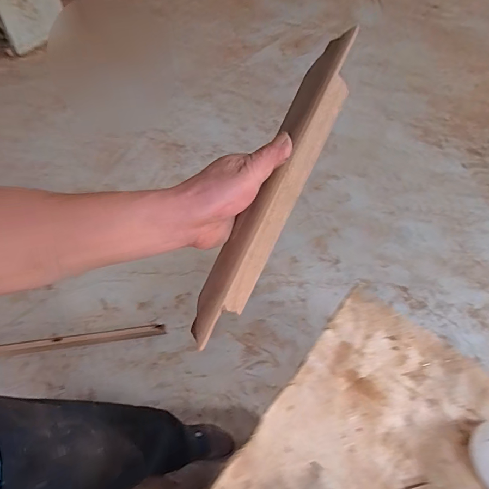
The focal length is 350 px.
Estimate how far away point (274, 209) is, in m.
0.33
